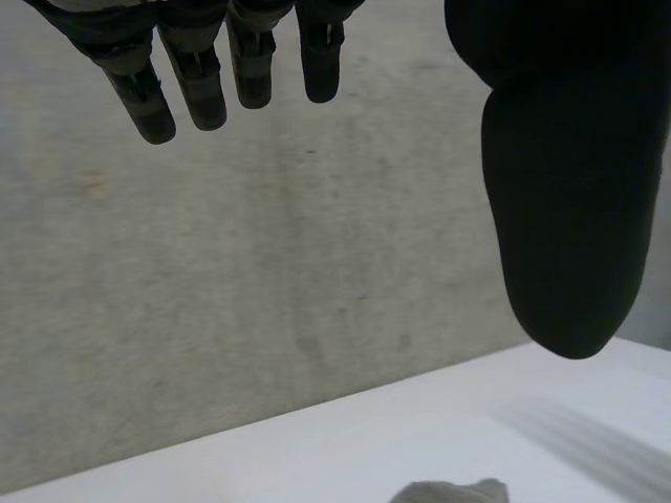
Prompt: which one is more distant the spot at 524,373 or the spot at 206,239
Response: The spot at 524,373 is deeper.

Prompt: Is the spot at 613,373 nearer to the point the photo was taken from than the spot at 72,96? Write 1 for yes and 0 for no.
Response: 0

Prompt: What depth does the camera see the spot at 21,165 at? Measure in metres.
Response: The depth is 0.538 m.

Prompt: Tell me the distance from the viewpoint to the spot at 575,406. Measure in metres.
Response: Somewhere near 0.626 m.

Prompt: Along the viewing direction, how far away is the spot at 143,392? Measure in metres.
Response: The spot at 143,392 sits about 0.611 m away.

